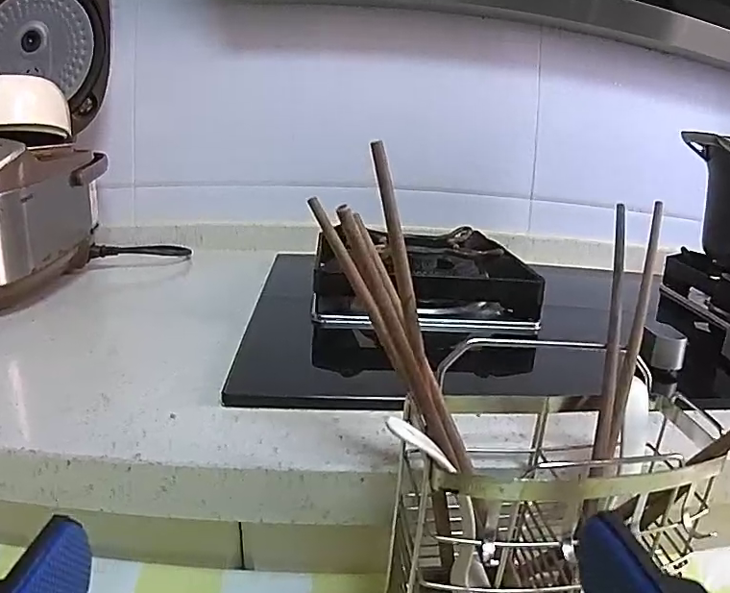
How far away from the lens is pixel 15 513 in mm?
330

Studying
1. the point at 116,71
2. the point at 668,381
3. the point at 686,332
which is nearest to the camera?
the point at 668,381

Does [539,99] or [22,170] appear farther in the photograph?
[539,99]

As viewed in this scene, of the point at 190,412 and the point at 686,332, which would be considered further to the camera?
the point at 686,332

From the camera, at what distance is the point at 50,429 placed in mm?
327

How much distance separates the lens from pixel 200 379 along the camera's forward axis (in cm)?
41.5

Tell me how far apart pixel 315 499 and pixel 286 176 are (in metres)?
0.625

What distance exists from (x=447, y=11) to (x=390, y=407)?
2.156 feet

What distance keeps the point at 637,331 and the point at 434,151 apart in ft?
2.023

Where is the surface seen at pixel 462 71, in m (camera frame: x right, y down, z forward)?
(0.146, -0.336, 0.832)

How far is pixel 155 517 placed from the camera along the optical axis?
1.102ft

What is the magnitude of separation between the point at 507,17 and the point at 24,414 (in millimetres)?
798

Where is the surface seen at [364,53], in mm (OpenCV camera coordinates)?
(2, -356, 818)

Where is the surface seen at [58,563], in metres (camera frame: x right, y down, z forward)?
(-0.057, 0.049, 0.092)

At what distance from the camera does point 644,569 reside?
8.7 centimetres

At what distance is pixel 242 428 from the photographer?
348 millimetres

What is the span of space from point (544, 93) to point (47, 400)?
79.0cm

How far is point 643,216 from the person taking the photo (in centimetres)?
90.9

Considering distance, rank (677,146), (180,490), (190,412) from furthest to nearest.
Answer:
(677,146), (190,412), (180,490)

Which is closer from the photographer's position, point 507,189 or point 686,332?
point 686,332

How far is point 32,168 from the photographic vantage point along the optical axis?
1.764 feet

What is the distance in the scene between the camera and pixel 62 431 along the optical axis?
32.7 cm

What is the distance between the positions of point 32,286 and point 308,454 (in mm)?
426
